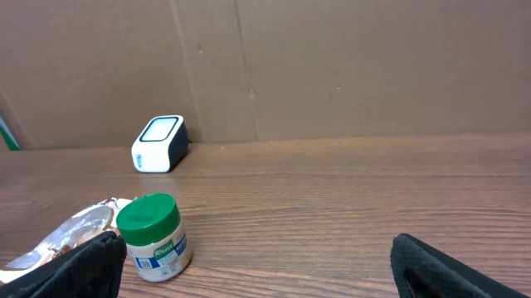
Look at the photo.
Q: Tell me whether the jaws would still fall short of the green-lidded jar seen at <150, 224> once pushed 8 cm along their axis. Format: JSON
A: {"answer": true}
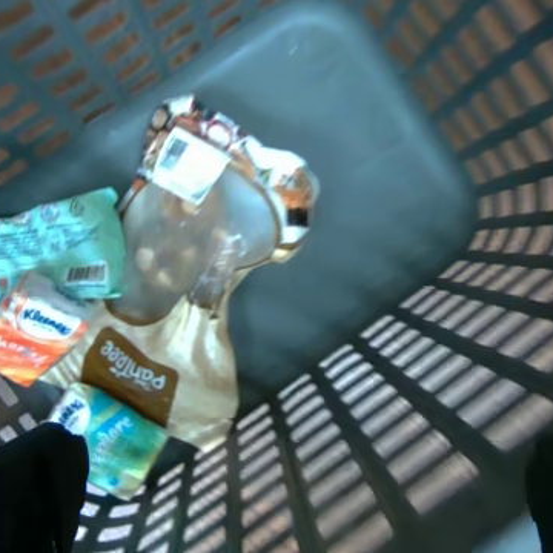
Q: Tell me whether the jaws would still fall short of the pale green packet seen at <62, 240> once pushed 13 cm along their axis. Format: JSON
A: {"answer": true}
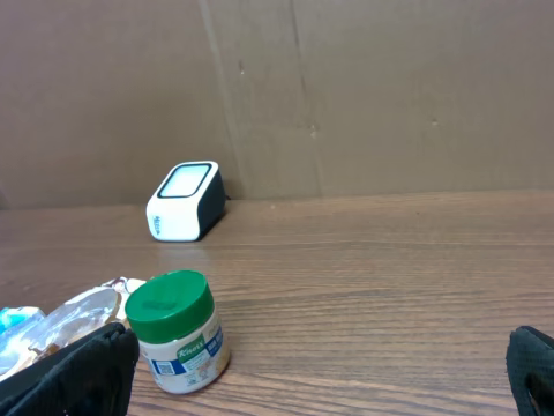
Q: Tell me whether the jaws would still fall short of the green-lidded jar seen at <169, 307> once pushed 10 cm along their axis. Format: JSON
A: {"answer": true}
